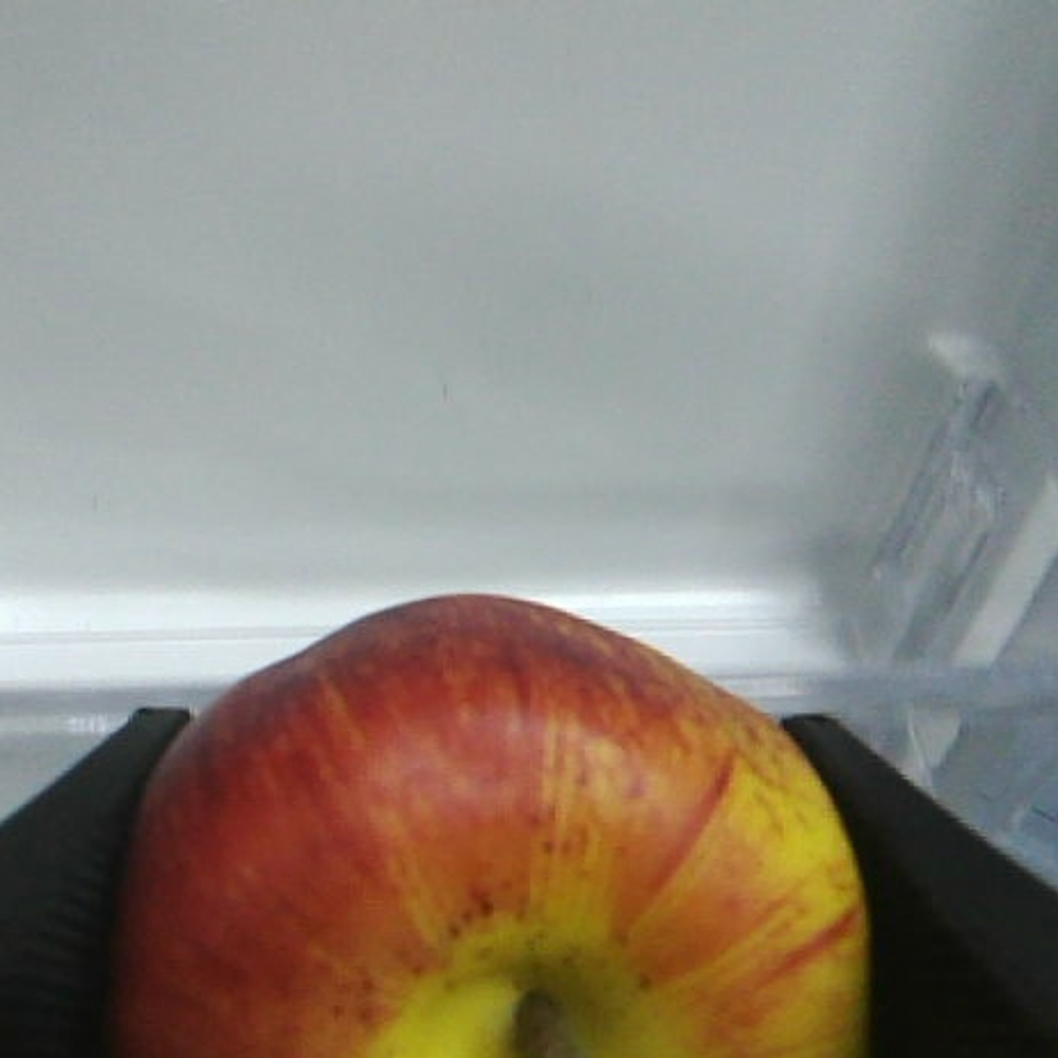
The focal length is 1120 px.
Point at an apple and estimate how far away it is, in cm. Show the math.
Location: (476, 851)
Opposite edges: (131, 845), (848, 845)
Size in the image = 848 − 131 = 717 px
Real size ≈ 5.4 cm
Depth = focal length × real size / size in the image = 1120 × 5.4 / 717 = 8.4 cm
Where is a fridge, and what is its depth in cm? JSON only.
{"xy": [764, 337], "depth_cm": 27.2}
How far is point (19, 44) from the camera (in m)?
0.21
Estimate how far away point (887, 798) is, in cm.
9.6
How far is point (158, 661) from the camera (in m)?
0.29
